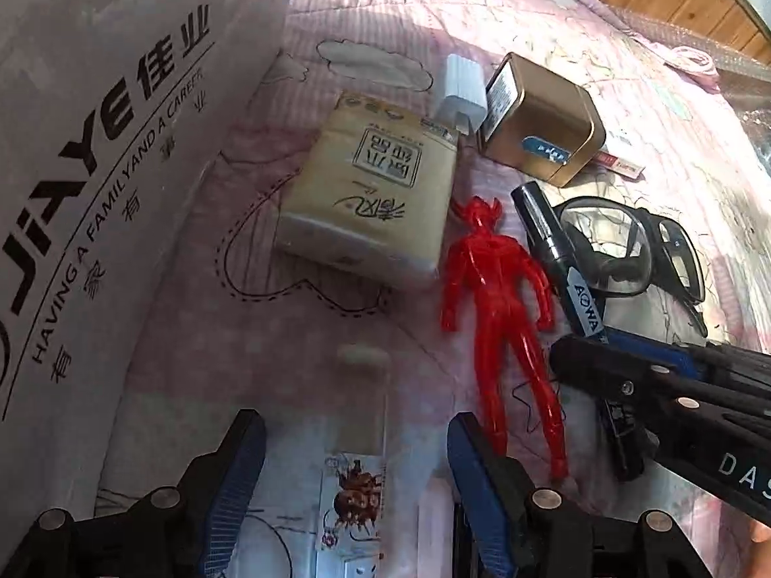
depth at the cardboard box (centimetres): 4.7
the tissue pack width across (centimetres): 5.3
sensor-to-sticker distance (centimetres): 11.9
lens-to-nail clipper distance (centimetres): 9.7
